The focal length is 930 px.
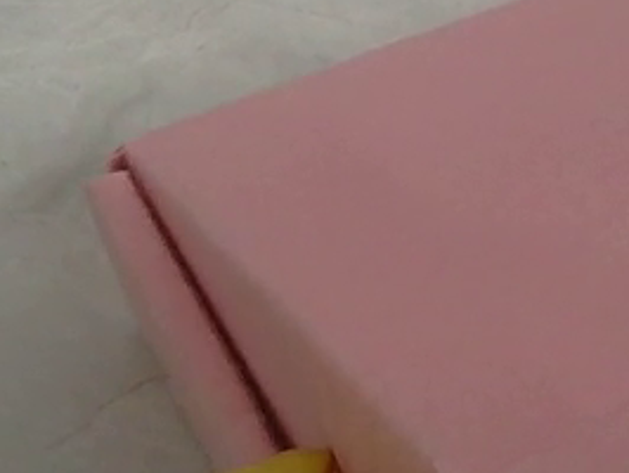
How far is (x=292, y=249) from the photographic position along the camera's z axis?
0.113m

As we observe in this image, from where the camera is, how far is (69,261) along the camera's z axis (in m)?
0.179

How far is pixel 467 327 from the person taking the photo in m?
0.094

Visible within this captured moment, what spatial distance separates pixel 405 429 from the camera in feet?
0.275

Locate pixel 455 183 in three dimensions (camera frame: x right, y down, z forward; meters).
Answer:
(0.019, -0.007, 0.120)

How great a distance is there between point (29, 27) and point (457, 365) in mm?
160

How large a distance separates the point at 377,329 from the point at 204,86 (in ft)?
0.416

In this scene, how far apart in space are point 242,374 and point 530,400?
0.154 feet

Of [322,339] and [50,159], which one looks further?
[50,159]

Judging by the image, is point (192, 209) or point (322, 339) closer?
point (322, 339)

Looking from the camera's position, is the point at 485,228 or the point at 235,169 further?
the point at 235,169

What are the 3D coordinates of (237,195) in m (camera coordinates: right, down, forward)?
(-0.010, -0.006, 0.127)

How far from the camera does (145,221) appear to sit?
0.145 metres

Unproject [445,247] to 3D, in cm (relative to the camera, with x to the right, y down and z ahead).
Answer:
(1.5, 0.1, 10.8)

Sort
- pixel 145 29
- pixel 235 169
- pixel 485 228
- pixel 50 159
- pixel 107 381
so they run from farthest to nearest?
pixel 145 29 → pixel 50 159 → pixel 107 381 → pixel 235 169 → pixel 485 228

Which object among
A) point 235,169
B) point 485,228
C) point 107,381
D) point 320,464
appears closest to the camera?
point 320,464

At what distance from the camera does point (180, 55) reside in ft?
0.709

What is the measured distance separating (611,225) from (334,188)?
0.123 feet

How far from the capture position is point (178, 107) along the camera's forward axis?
0.676 ft

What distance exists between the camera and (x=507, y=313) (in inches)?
3.73

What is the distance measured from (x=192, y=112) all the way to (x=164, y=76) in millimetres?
12

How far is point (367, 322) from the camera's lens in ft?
0.320
